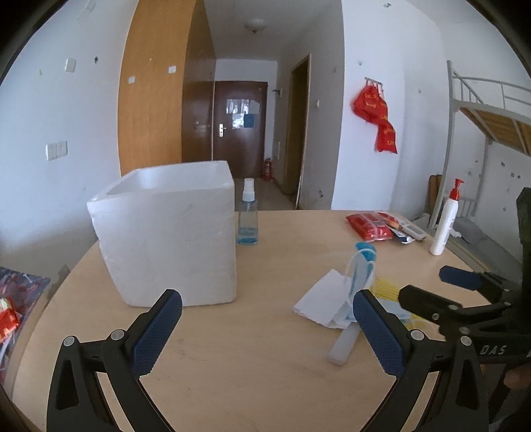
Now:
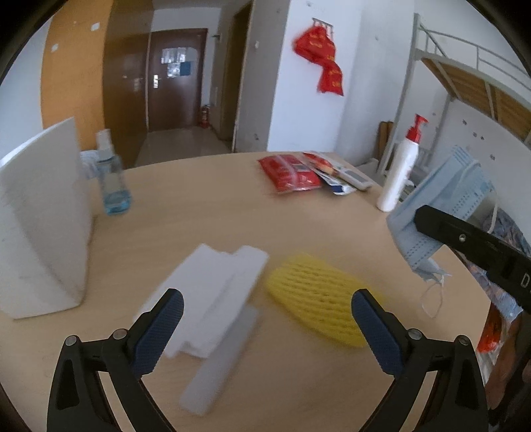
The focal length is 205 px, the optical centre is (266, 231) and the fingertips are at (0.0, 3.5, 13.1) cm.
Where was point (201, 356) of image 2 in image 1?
[342, 328]
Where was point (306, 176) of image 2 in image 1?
[383, 230]
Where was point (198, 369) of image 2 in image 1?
[339, 335]
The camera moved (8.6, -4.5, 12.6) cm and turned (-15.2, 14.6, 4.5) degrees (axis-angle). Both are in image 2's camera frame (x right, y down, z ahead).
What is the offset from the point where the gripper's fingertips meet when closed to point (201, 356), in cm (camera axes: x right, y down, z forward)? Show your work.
Same point in image 1: (342, 328)
Lens distortion: large, but it has little effect on this depth
With the camera's turn undone = (342, 328) rotated by (15.2, -14.6, -4.5) degrees = (287, 260)
Shift in y = 260 - 356 = -96 px
Pixels from centre = 260 - 231 = 29 px
Depth = (focal length * move down - pixels from centre * move ahead) / shift = (205 * (-4.5) - 29 * 12.6) / (-96) = (-922.5 - 365.4) / (-96) = -1287.9 / (-96) = 13.4 cm
Right of the camera ≈ -5.2 cm
Down from the camera ≈ 9.8 cm
Offset = (right, down, depth) - fingertips = (-5.2, 9.8, 13.4) - (0.0, 3.5, 13.1) = (-5.2, 6.3, 0.3) cm
Is that point where the fingertips would close? no
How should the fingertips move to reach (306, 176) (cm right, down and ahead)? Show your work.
Same point in image 1: (383, 230)
Lens distortion: too large to triangulate
Estimated depth ≈ 33.0 cm
Right of the camera ≈ 6.8 cm
Down from the camera ≈ -9.2 cm
Offset = (right, down, depth) - fingertips = (6.8, -9.2, 33.0) - (0.0, 3.5, 13.1) = (6.8, -12.7, 19.9) cm
Is that point where the fingertips would close? no
